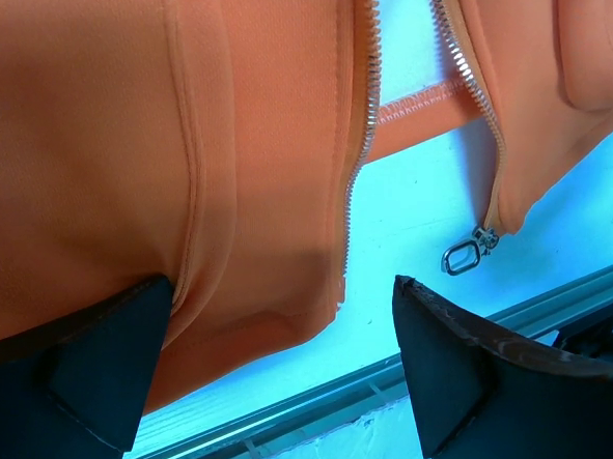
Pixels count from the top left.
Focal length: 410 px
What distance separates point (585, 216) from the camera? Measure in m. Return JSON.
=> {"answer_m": 0.301}
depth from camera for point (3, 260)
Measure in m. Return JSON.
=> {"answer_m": 0.110}
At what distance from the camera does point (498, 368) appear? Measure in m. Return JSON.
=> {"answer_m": 0.072}
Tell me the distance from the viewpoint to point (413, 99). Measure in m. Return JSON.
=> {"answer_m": 0.168}
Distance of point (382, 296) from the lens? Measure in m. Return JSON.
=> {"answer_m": 0.221}
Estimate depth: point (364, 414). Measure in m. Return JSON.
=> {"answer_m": 0.264}
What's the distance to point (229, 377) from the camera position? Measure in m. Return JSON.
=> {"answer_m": 0.192}
